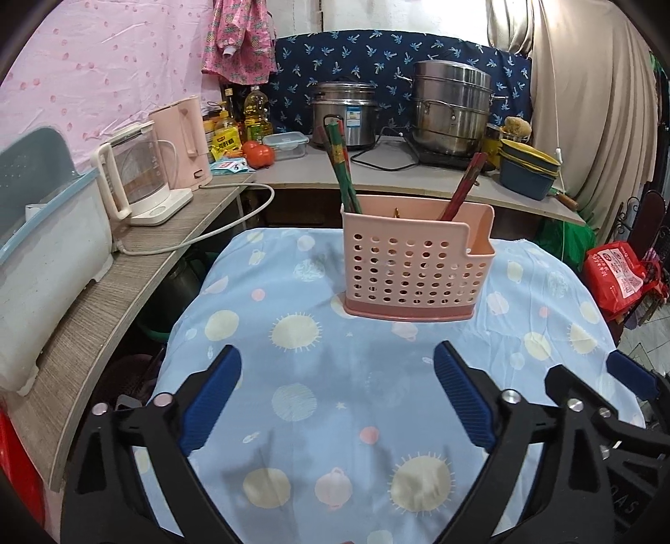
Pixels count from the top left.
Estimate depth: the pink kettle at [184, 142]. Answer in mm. Approximately 486 mm.
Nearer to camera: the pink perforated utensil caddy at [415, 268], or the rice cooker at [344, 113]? The pink perforated utensil caddy is closest.
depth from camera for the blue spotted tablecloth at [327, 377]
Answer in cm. Maybe 27.3 cm.
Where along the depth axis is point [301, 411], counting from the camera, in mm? Depth: 242 mm.
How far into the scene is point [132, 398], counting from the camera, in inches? 16.1 in.
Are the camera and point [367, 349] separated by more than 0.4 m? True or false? False
